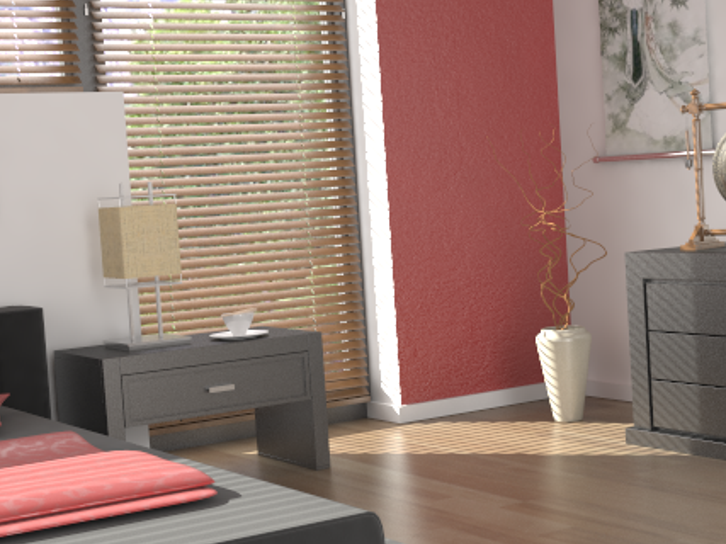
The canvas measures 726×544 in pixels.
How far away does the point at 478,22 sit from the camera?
18.4 feet

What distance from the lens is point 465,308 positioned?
5.59m

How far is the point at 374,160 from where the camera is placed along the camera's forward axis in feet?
17.9

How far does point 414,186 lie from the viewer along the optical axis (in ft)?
17.9

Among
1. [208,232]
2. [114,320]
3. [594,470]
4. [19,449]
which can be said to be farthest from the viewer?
[208,232]

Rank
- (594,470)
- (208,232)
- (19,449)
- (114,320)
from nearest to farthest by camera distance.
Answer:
1. (19,449)
2. (594,470)
3. (114,320)
4. (208,232)

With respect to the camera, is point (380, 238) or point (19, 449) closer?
point (19, 449)

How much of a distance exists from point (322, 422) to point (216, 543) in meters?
2.21

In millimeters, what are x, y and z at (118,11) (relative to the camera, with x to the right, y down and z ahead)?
(-813, -873, 5136)

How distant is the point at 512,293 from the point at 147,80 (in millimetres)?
1581

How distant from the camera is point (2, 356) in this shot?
4.43 meters

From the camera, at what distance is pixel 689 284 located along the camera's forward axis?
444cm

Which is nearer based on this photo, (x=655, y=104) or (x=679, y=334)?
(x=679, y=334)

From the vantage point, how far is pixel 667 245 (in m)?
5.32

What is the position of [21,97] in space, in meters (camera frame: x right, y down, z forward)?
(-1.02, -0.52, 4.63)

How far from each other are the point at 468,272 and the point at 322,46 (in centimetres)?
98

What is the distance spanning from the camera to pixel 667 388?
4.56 metres

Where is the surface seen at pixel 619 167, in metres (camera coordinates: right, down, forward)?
(0.95, -0.39, 5.51)

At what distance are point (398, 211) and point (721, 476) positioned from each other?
5.78 feet

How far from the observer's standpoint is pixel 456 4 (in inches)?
218

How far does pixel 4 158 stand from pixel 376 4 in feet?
4.86

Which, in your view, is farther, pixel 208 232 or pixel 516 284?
pixel 516 284

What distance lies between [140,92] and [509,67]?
142 centimetres
